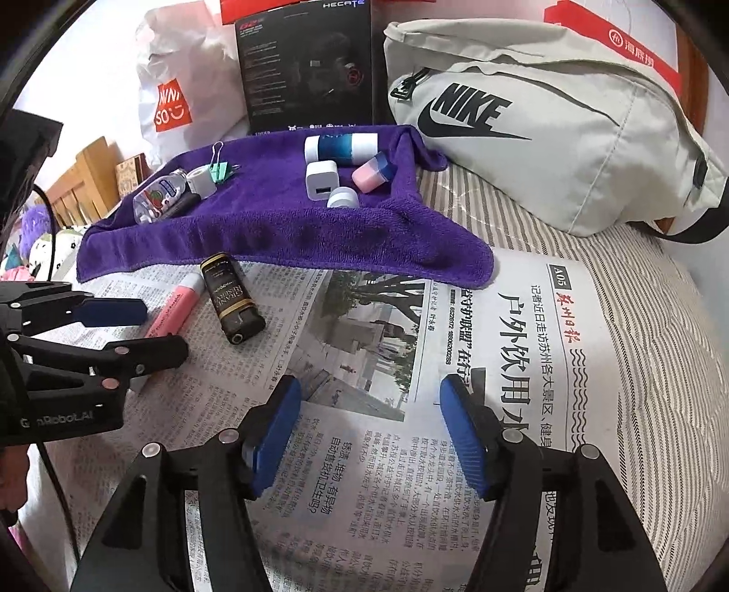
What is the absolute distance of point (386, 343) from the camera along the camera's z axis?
135mm

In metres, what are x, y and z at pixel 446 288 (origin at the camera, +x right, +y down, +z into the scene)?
(0.043, -0.013, 0.155)

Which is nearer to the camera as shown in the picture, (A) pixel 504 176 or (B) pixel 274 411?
(B) pixel 274 411

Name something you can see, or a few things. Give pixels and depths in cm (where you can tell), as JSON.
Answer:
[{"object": "white Miniso bag", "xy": [182, 91]}, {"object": "grey Nike bag", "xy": [524, 128], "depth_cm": 17.1}, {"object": "newspaper", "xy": [365, 456], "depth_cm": 10.0}, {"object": "black box", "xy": [305, 68]}]

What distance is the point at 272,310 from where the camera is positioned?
15.1cm

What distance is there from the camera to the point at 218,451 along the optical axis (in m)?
0.06

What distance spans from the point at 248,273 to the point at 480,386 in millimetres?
153

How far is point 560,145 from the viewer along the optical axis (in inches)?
6.02

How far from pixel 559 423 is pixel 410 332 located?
0.09 m

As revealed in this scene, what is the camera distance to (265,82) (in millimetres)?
290

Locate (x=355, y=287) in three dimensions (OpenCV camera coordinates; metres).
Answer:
(-0.009, -0.013, 0.159)

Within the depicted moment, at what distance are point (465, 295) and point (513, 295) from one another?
1.14 inches

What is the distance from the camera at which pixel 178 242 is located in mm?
165

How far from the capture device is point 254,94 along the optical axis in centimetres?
30.8

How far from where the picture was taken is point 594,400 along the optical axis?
10.3 centimetres

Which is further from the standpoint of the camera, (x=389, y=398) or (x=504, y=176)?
(x=504, y=176)

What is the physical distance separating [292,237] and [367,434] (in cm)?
11.4

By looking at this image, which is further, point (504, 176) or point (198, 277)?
point (504, 176)
